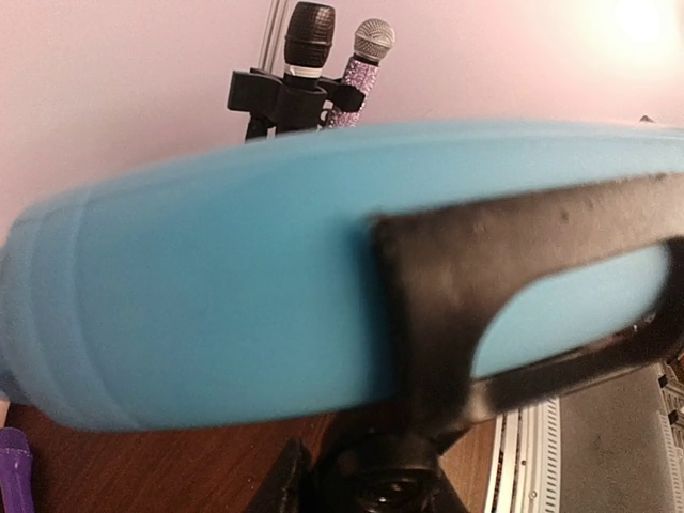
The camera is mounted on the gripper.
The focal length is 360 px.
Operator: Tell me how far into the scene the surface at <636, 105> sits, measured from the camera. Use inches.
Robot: Close to 22.1 inches.
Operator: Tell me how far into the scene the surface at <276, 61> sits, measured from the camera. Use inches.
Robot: Close to 31.0 inches.
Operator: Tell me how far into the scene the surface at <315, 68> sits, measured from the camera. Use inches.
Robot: Close to 11.9 inches.
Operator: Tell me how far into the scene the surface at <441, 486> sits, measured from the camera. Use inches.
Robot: Close to 2.6 inches.
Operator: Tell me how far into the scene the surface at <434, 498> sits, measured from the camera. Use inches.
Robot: Close to 2.5 inches.
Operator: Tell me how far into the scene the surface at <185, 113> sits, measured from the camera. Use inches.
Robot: Close to 24.8 inches.
